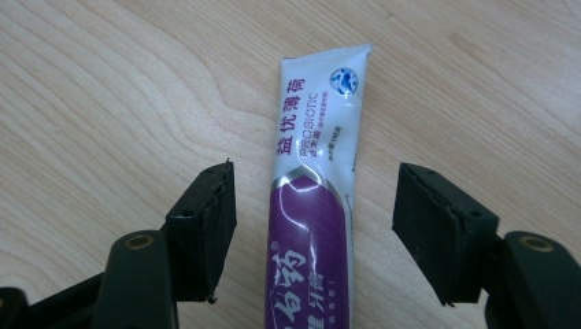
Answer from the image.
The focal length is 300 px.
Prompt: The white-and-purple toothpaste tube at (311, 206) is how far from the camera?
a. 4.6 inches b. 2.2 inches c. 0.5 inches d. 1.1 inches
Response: a.

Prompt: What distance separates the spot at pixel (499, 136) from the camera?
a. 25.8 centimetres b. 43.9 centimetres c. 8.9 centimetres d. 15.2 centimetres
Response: d.

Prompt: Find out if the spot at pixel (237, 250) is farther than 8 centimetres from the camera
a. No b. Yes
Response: b.

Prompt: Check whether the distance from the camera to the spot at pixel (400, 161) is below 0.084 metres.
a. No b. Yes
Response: a.

